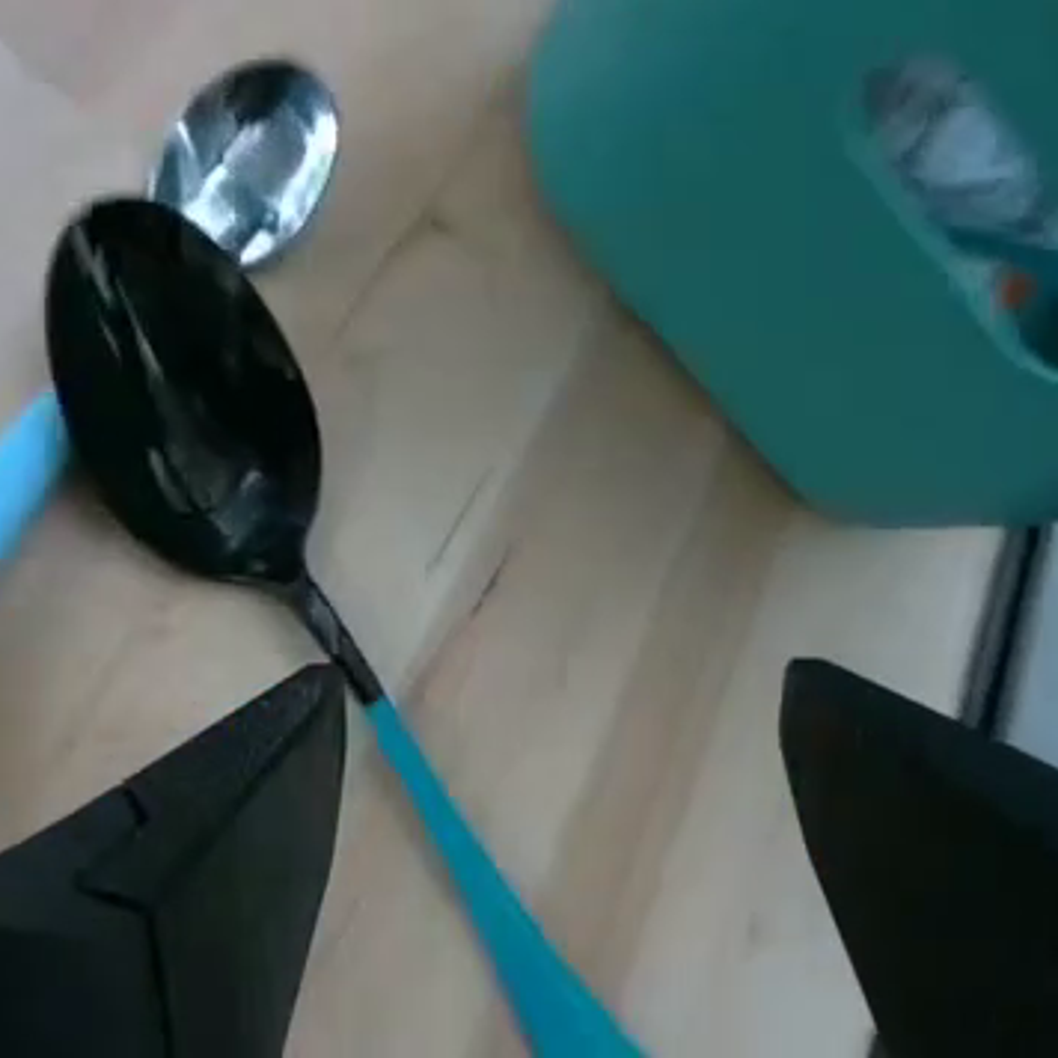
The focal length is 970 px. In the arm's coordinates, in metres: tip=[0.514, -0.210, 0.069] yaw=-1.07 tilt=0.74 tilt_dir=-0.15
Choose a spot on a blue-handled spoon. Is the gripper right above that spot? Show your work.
Blue-handled spoon: pixel (265, 153)
Where the gripper would land: (330, 719)
Gap right in the picture ≈ -0.021 m
Gap up in the picture ≈ 0.101 m
Picture right, in the arm's axes = (cos(yaw), sin(yaw)) = (cos(-1.07), sin(-1.07)) = (0.480, -0.877)
Picture up, in the arm's axes = (-sin(yaw), cos(yaw)) = (0.877, 0.480)
Move = gap right × picture right + gap up × picture up = -0.021 × (0.480, -0.877) + 0.101 × (0.877, 0.480) = (0.078, 0.067) m
Target = tip + move = (0.514, -0.210) + (0.078, 0.067) = (0.592, -0.143) m
Distance to move = √(0.078² + 0.067²) = 0.103 m
Lined up (within 0.02 m)? 0.103 ≥ 0.02, so no
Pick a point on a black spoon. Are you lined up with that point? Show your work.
Black spoon: pixel (191, 390)
Where the gripper would land: (330, 719)
Gap right in the picture ≈ -0.033 m
Gap up in the picture ≈ 0.051 m
Picture right, in the arm's axes = (cos(yaw), sin(yaw)) = (cos(-1.07), sin(-1.07)) = (0.480, -0.877)
Picture up, in the arm's axes = (-sin(yaw), cos(yaw)) = (0.877, 0.480)
Move = gap right × picture right + gap up × picture up = -0.033 × (0.480, -0.877) + 0.051 × (0.877, 0.480) = (0.029, 0.053) m
Target = tip + move = (0.514, -0.210) + (0.029, 0.053) = (0.543, -0.157) m
Distance to move = √(0.029² + 0.053²) = 0.060 m
Lined up (within 0.02 m)? 0.060 ≥ 0.02, so no
